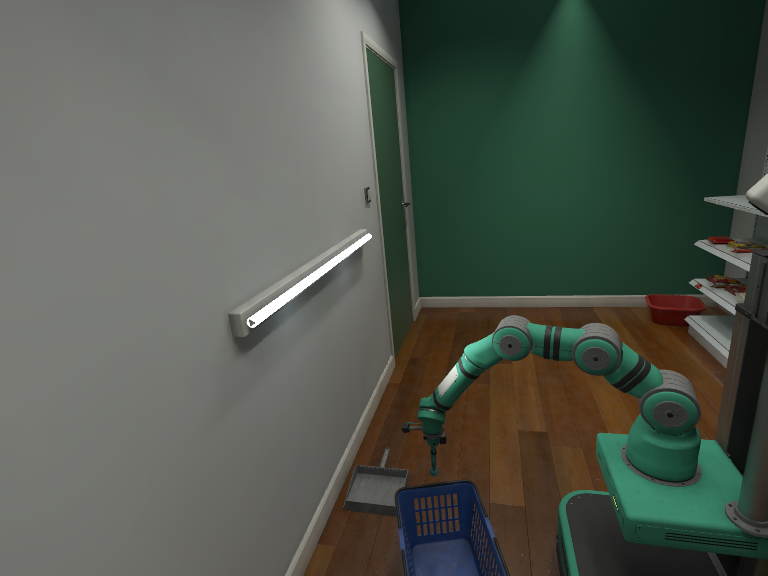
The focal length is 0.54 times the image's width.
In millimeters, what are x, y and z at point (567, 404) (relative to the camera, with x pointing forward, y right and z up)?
(2332, 1011, -642)

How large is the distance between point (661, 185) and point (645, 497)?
3.002m

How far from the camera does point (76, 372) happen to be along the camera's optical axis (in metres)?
0.717

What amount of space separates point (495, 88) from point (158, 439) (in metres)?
3.334

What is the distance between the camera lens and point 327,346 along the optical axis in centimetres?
179.1

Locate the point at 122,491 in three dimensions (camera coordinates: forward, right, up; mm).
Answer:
(801, -495, -385)

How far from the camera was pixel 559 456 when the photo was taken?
76.96 inches

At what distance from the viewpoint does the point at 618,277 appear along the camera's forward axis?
3.516 m

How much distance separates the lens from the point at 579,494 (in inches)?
55.56

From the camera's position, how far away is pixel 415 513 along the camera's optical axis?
172.1 centimetres

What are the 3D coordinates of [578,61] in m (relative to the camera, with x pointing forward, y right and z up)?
(3.116, 1.432, 1.668)

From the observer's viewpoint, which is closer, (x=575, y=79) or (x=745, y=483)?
(x=745, y=483)

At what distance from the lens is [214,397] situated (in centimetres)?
106.7

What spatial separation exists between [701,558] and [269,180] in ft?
5.435

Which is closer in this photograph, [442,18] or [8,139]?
[8,139]

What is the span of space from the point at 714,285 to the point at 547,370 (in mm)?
1194

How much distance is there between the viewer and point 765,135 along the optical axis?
279.6 cm

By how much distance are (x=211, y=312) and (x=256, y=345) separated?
0.762 ft

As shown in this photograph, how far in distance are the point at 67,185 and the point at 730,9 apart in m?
3.927

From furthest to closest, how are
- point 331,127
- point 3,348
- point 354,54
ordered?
point 354,54
point 331,127
point 3,348

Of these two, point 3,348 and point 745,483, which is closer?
point 3,348

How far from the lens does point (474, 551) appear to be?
4.918ft

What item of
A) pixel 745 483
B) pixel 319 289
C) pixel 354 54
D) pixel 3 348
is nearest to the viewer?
pixel 3 348
